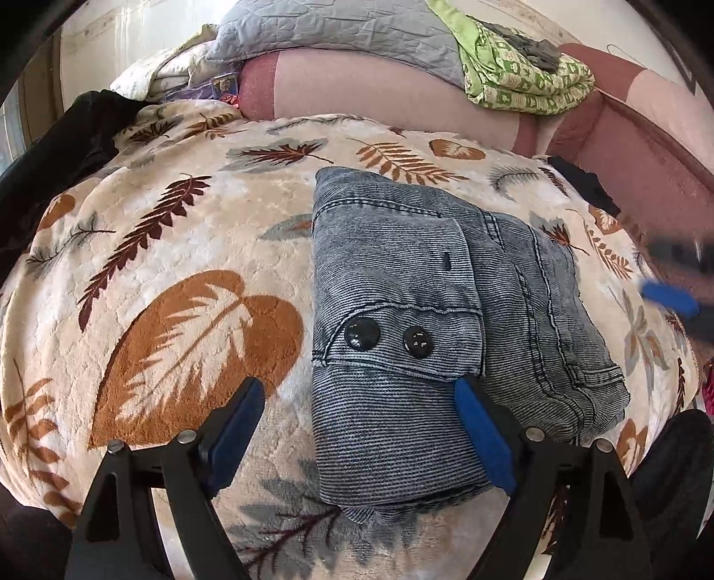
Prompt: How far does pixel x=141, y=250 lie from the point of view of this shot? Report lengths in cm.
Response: 18.7 centimeters

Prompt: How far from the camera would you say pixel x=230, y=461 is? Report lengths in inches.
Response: 2.7 inches

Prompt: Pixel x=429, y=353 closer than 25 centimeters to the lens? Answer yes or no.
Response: Yes

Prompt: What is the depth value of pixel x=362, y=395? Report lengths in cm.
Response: 9.8 centimeters

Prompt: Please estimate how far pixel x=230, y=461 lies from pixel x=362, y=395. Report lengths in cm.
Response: 5.3 centimeters

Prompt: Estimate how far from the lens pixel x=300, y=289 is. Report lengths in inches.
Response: 7.3 inches

